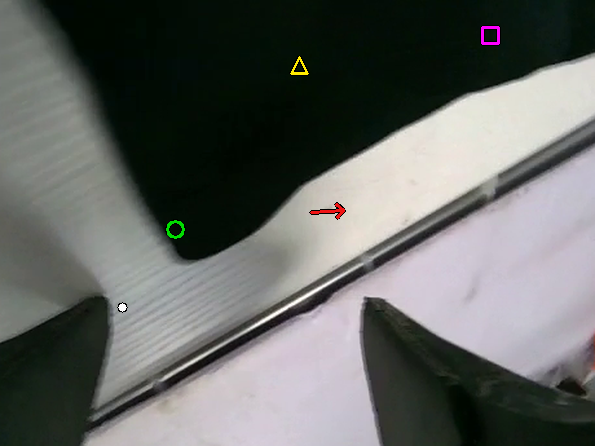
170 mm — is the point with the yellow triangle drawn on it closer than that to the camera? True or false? True.
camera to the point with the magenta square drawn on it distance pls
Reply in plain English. 157 mm from the camera.
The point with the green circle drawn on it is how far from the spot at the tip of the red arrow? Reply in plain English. 63 mm or so.
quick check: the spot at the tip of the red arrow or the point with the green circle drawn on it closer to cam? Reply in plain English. The point with the green circle drawn on it is the nearer one.
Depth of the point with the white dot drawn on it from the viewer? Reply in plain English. Roughly 145 mm from the viewpoint.
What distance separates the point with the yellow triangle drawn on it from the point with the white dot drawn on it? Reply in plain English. About 84 mm apart.
